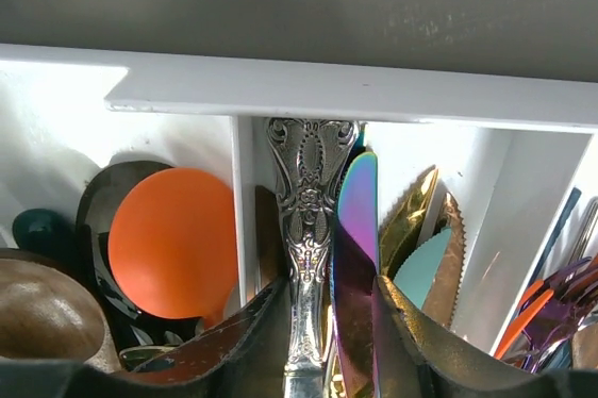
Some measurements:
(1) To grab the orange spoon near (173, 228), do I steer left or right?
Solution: Left for the orange spoon near (173, 228).
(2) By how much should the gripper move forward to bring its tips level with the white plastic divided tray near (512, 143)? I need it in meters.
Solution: The white plastic divided tray near (512, 143) is 0.022 m ahead.
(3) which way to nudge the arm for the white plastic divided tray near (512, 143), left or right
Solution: Hmm, right.
